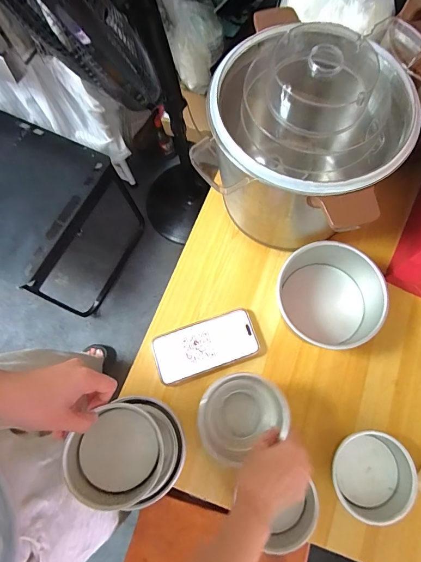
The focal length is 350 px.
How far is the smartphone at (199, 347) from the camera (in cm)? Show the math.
Edge pixels: (155, 364), (254, 328)
Real span across the view ~ 16.5 cm
Span in pixels = sqrt((254 - 155)**2 + (364 - 328)**2) = 105 px
Distance = focal length * real span / span in pixels = 350 * 16.5 / 105 = 55.0 cm
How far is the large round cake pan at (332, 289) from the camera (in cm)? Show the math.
Edge pixels: (276, 297), (388, 297)
Real span across the view ~ 17.8 cm
Span in pixels = 388 - 276 = 112 px
Distance = focal length * real span / span in pixels = 350 * 17.8 / 112 = 55.6 cm
